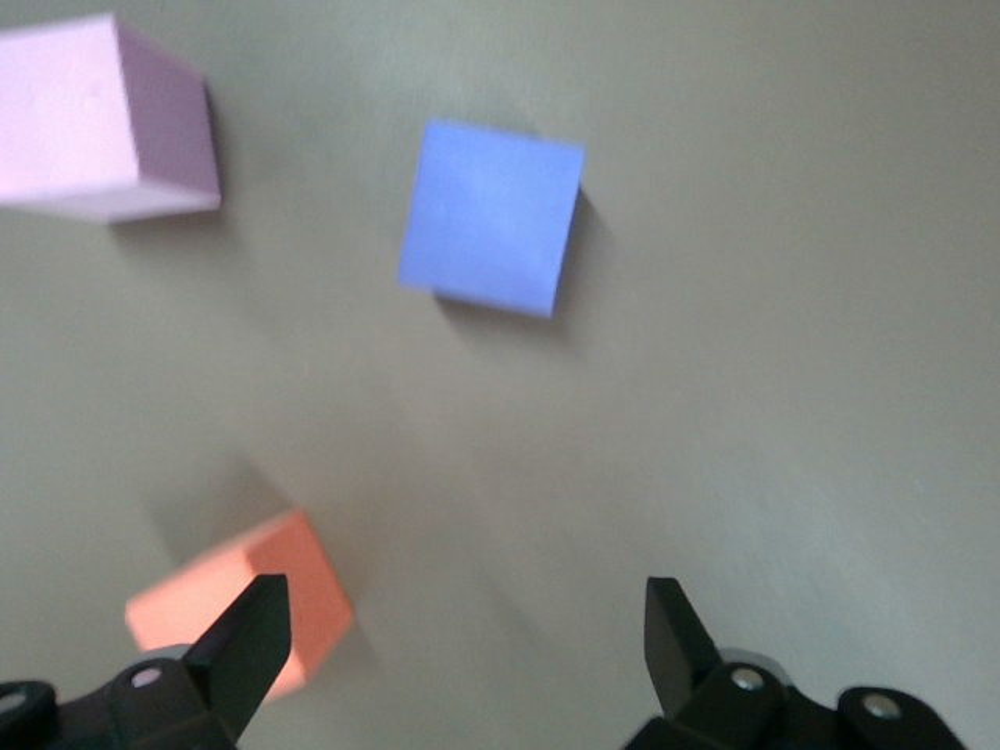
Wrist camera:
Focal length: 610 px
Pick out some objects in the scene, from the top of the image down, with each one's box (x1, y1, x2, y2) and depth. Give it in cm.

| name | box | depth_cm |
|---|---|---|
| pink block | [0, 14, 220, 223] | 23.2 |
| blue cube | [398, 120, 584, 317] | 22.4 |
| orange block | [125, 509, 353, 698] | 25.4 |

